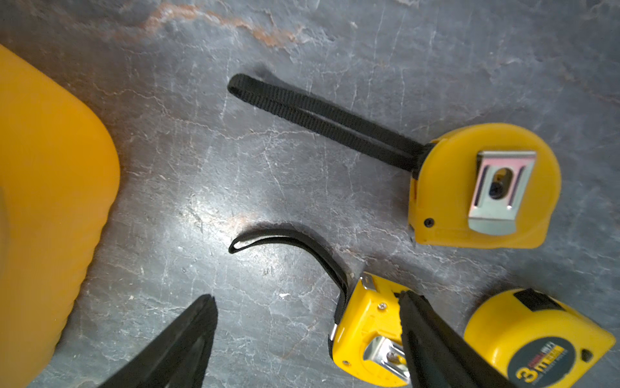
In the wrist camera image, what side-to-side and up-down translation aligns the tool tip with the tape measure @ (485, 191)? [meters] Right: 0.078 metres, then up: 0.044 metres.
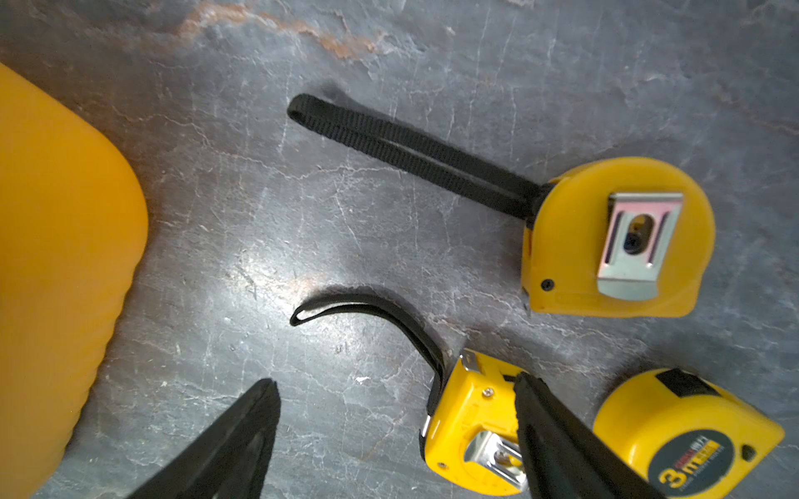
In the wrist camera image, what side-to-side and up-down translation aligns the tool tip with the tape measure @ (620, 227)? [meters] Right: 0.075 metres, then up: 0.050 metres.
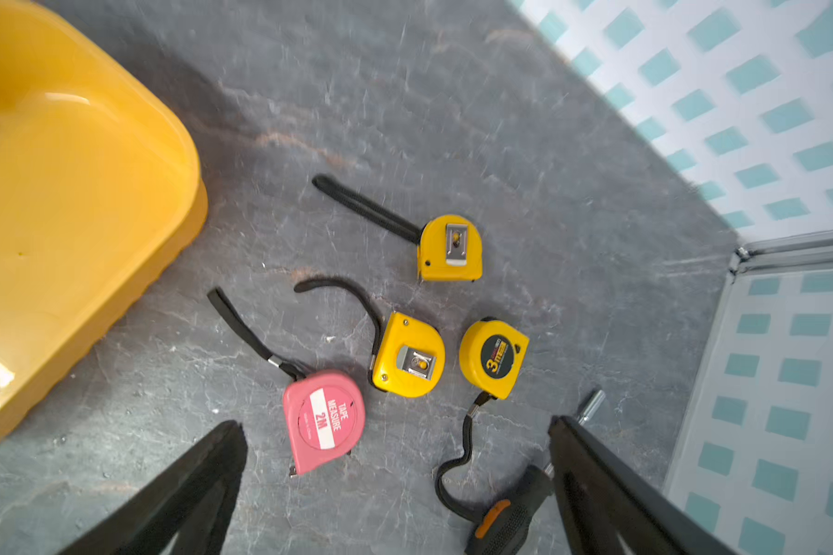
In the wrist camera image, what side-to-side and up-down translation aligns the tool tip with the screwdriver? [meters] Right: 0.086 metres, then down: 0.207 metres.
